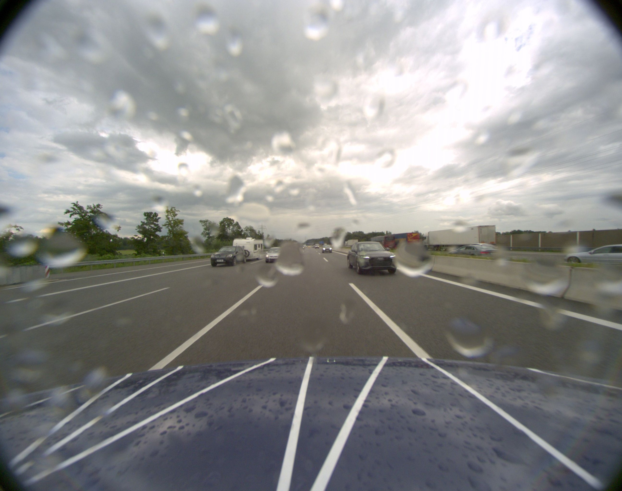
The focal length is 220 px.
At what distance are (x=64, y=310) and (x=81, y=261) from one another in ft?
72.5

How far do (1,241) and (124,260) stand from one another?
33.0 ft

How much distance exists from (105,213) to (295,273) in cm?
3021

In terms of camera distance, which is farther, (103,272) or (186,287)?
(103,272)

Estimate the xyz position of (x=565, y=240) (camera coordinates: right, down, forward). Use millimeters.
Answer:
(37300, -1109, 32188)

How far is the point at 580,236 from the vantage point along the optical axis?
1193 inches

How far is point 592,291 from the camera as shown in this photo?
4.97 metres

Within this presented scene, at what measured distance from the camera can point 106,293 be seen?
28.5 feet

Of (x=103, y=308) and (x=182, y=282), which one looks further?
(x=182, y=282)

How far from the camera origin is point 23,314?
6.05m

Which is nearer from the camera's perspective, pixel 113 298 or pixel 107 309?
pixel 107 309

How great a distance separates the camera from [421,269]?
1246 centimetres

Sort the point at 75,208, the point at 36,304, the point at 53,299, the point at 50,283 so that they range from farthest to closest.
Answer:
the point at 75,208
the point at 50,283
the point at 53,299
the point at 36,304

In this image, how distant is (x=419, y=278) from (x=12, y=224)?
3602 centimetres

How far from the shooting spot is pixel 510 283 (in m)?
6.95

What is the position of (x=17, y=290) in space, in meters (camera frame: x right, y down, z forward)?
(-13.34, 1.95, 9.88)

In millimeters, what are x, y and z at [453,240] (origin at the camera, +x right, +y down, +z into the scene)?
(24849, -1246, 38336)

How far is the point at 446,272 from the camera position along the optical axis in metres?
10.3

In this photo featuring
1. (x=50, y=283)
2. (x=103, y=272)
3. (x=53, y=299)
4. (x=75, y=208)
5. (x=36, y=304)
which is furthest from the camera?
(x=75, y=208)

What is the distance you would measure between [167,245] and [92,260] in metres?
22.1

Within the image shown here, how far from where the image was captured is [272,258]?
67.1 feet

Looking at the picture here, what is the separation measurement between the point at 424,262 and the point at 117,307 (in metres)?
13.6

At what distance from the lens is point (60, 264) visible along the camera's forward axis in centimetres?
2076
